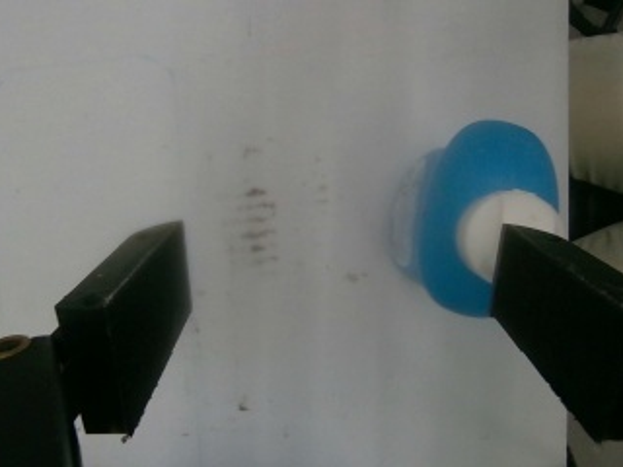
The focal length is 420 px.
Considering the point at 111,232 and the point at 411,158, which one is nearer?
the point at 411,158

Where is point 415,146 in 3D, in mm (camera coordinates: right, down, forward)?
(79, -66, 326)

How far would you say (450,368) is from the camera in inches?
13.14

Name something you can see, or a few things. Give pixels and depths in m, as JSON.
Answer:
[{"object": "blue bottle", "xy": [470, 205], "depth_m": 0.156}, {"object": "white tabletop", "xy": [275, 117], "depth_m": 0.334}]

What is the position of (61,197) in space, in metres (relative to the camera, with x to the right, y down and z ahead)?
(-0.216, -0.031, 0.353)

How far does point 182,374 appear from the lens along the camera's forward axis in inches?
13.91

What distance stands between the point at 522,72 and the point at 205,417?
1.220 feet

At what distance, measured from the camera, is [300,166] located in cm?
33.4

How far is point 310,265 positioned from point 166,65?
202 millimetres

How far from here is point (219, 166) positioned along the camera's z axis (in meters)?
0.34

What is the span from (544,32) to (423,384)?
11.07 inches

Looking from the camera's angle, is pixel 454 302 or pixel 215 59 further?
pixel 215 59

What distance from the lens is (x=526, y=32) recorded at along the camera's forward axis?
1.033ft

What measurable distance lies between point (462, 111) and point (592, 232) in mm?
316

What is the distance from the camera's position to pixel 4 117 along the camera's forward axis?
35.3 cm

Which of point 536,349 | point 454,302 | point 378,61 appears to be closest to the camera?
point 536,349

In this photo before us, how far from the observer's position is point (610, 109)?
41.9 cm

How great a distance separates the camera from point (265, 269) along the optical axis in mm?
342
